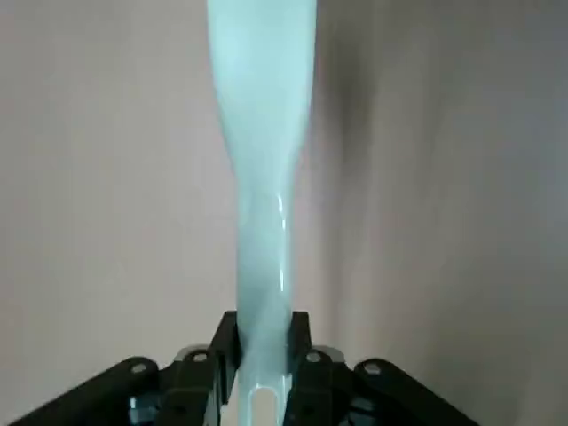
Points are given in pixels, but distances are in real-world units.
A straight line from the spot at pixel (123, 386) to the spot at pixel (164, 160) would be 268 mm long.
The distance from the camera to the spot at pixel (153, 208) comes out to 355 mm.
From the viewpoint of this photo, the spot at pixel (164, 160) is 332 mm away.
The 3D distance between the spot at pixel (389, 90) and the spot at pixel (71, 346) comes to 494 mm.
